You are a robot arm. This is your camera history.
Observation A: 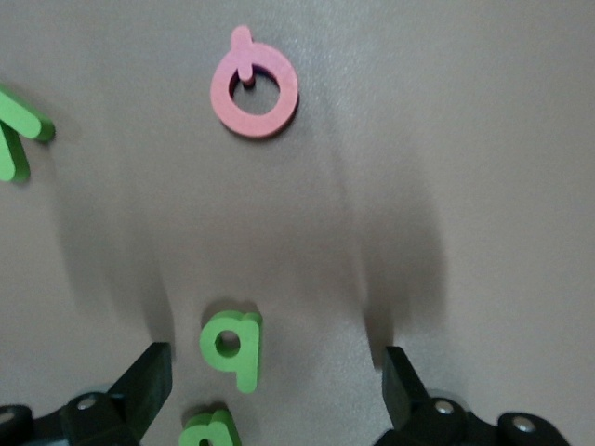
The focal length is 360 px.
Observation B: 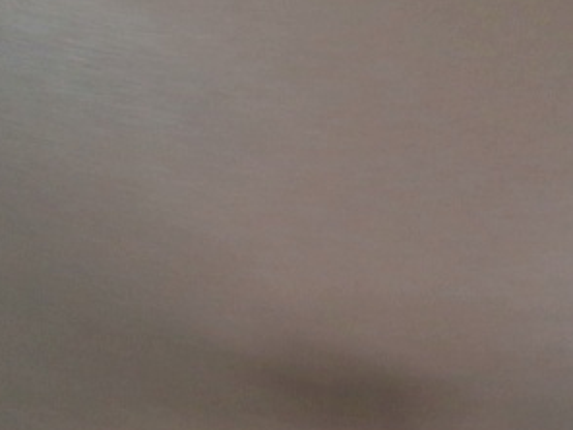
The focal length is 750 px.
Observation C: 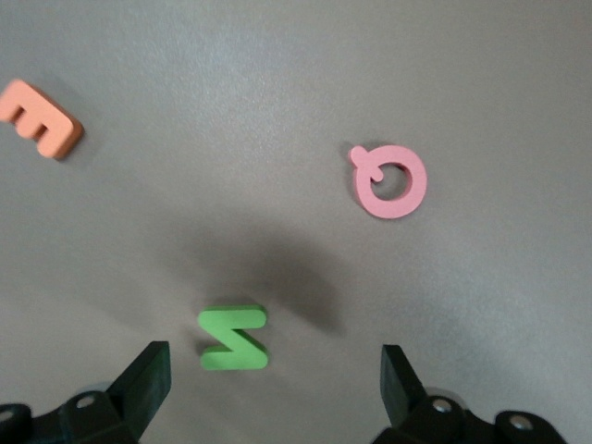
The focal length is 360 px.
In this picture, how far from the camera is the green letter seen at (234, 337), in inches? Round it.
7
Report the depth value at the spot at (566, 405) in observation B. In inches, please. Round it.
8
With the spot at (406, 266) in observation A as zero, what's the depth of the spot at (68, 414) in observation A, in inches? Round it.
-2
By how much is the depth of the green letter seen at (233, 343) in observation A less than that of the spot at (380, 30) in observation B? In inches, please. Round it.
2
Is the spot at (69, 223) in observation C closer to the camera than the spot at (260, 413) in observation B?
yes
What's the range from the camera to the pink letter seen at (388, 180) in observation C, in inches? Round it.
7
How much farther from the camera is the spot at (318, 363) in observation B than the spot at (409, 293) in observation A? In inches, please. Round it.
2
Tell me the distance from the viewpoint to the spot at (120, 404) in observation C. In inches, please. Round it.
4
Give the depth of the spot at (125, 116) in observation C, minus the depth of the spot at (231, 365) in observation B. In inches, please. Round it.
-2
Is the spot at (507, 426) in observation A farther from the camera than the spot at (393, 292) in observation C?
no
